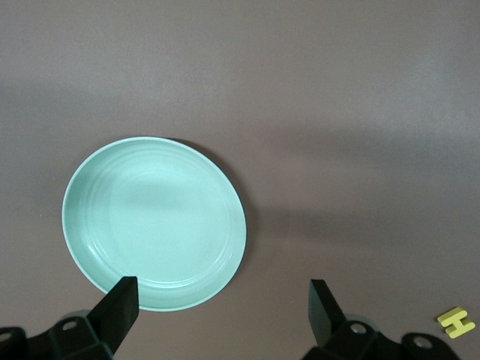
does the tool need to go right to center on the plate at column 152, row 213 No
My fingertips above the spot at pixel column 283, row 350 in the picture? Yes
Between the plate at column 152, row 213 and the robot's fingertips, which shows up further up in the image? The plate at column 152, row 213
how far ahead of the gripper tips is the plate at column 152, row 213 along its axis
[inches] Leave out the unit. 7
